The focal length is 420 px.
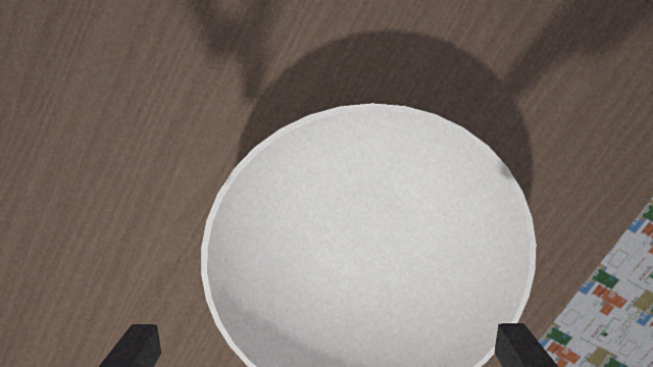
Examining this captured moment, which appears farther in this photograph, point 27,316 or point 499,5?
point 27,316

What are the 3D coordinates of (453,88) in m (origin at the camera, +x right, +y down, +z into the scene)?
(0.078, -0.058, 0.255)

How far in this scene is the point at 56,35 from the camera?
0.246 m

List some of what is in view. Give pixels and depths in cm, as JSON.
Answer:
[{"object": "bowl", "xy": [367, 244], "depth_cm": 27.8}]

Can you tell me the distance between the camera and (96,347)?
30.2cm

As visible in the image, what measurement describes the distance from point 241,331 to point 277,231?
0.209ft

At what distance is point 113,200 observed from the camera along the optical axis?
0.895 ft

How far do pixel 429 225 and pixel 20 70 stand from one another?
26.9 cm

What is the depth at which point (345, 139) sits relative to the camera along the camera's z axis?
24.2 centimetres

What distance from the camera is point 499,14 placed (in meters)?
0.244

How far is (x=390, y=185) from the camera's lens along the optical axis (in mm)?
267

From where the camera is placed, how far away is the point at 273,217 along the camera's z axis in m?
0.262

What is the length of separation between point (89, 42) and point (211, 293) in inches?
6.48

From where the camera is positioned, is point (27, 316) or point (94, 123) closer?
point (94, 123)

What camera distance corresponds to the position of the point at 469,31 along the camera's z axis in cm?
24.7

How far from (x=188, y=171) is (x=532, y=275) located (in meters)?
0.210

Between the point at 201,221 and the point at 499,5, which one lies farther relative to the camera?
the point at 201,221

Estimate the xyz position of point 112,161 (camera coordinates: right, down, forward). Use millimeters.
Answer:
(-136, -14, 266)
